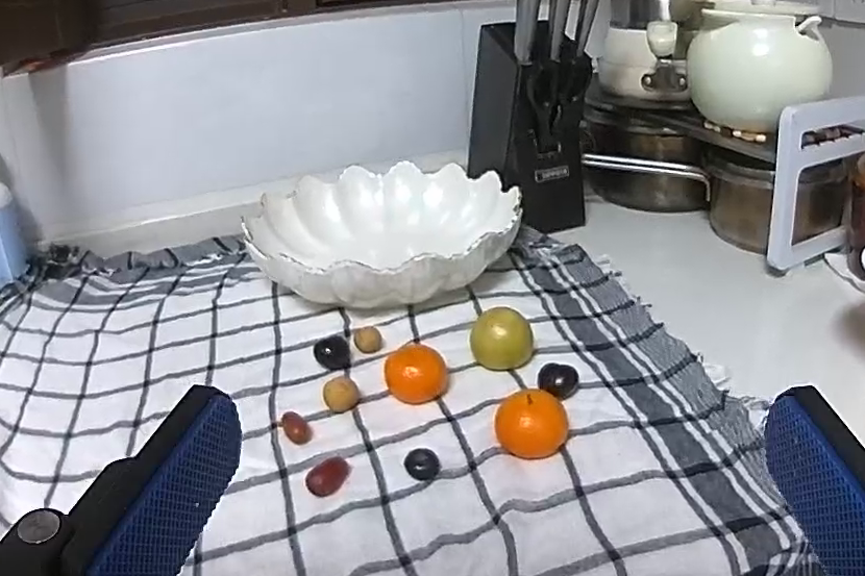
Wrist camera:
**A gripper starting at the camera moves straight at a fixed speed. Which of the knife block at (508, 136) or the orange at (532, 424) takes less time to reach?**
the orange

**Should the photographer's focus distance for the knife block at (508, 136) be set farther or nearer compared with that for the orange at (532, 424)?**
farther

